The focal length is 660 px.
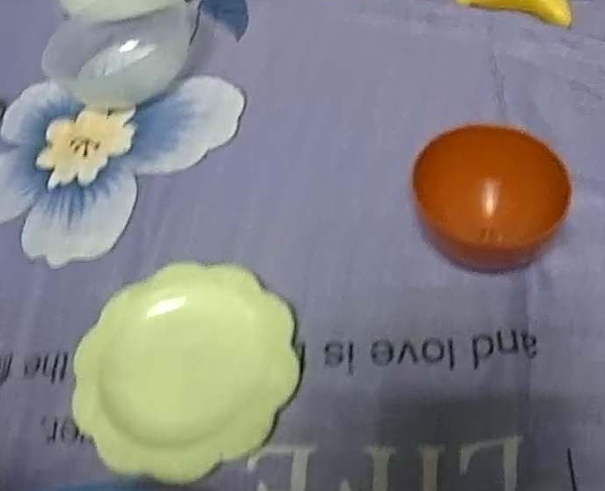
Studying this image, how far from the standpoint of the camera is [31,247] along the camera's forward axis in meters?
0.33

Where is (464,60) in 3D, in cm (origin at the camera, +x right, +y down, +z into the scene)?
(8.9, -10.5, 34.7)

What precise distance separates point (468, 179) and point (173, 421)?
16.1 centimetres

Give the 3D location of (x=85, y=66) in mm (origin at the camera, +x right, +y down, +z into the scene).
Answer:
(-141, -124, 411)

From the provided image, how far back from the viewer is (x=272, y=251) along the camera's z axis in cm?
29.5

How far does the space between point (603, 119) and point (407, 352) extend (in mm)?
167

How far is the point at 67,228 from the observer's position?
0.33m

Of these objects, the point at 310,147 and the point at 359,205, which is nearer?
the point at 359,205

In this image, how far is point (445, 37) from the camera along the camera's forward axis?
0.36 m

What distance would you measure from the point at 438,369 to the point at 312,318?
57 mm

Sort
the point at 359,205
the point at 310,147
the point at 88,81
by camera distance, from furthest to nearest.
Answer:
the point at 88,81
the point at 310,147
the point at 359,205

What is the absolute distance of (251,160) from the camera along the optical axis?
0.33 meters

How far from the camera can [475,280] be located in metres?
0.27

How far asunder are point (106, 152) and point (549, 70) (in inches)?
9.79

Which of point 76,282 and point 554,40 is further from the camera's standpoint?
point 554,40

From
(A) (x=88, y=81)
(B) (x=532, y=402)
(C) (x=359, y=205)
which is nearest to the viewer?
(B) (x=532, y=402)

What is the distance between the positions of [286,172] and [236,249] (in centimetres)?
4.9

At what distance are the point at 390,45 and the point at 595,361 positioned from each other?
0.700 ft

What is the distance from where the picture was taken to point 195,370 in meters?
0.26

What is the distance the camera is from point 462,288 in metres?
0.27

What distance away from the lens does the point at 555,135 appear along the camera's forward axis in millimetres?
307

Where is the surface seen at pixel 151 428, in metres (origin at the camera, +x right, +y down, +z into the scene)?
(-0.060, 0.072, 0.248)
